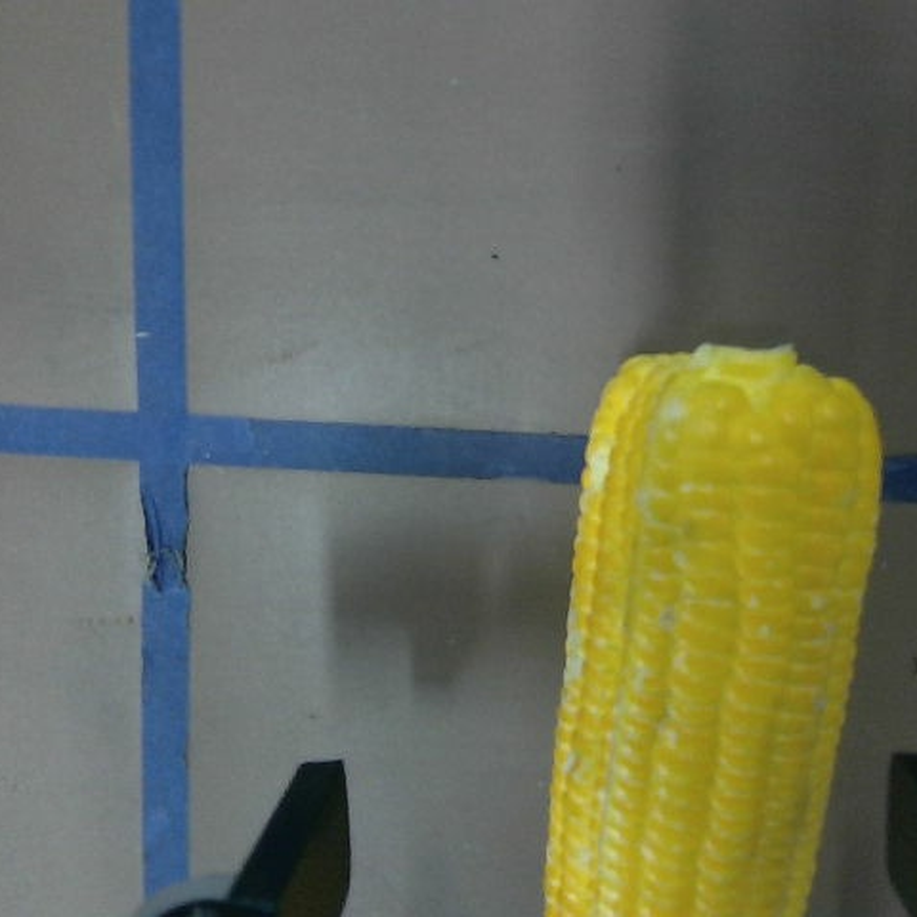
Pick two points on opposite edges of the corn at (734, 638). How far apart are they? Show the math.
Actual size ~ 4.7 cm
Opposite edges: (567, 622), (854, 651)
Apparent size = sqrt((854 - 567)**2 + (651 - 622)**2) = 288 px
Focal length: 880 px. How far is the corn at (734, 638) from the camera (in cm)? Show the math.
Depth = focal length * actual size / apparent size = 880 * 4.7 / 288 = 14.4 cm
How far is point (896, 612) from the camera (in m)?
0.18
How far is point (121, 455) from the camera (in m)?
0.18
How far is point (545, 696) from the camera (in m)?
0.19
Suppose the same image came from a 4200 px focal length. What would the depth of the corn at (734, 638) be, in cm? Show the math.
Depth = focal length * actual size / apparent size = 4200 * 4.7 / 288 = 68.5 cm
